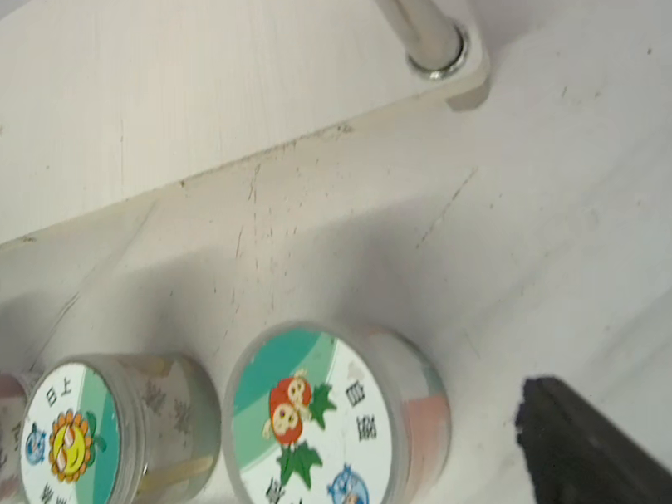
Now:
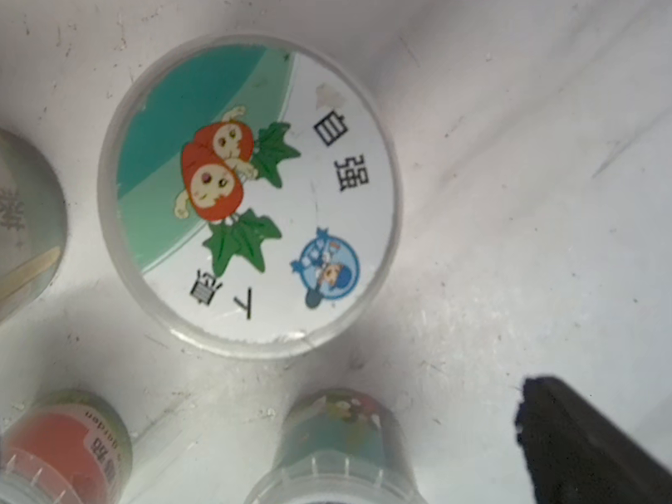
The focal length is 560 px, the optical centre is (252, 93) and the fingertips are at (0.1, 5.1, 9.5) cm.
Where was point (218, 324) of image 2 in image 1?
out of view
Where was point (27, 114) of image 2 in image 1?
[207, 350]
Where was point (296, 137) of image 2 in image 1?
[335, 396]
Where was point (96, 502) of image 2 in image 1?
out of view
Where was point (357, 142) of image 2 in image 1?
[370, 406]
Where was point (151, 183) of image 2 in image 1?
[251, 410]
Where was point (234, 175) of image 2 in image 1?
[297, 415]
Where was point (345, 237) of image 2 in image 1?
[361, 474]
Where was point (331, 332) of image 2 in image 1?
out of view
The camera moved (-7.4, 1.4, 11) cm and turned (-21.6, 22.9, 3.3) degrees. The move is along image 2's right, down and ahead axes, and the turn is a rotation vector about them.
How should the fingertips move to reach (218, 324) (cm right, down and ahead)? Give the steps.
In image 1: out of view, so can't triangulate
Depth ≈ 15.2 cm
Right of the camera ≈ -0.9 cm
Down from the camera ≈ 5.8 cm
From the fingertips = (right, down, depth) - fingertips = (-0.9, 5.8, 15.2) - (0.1, 5.1, 9.5) = (-1.0, 0.7, 5.7) cm
Between the fingers? no
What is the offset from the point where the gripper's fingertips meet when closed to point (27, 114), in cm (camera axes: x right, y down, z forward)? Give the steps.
In image 1: (207, 350)
Lens distortion: small, but non-square pixels can throw off triangulation
Depth ≈ 25.5 cm
Right of the camera = (x - centre x) · depth / focal length = (27 - 252) · 25.5 / 560 = -10.2 cm
Down from the camera = (y - centre y) · depth / focal length = (114 - 93) · 25.5 / 560 = 1.0 cm
From the fingertips = (right, down, depth) - fingertips = (-10.2, 1.0, 25.5) - (0.1, 5.1, 9.5) = (-10.3, -4.1, 16.0) cm
Between the fingers? no
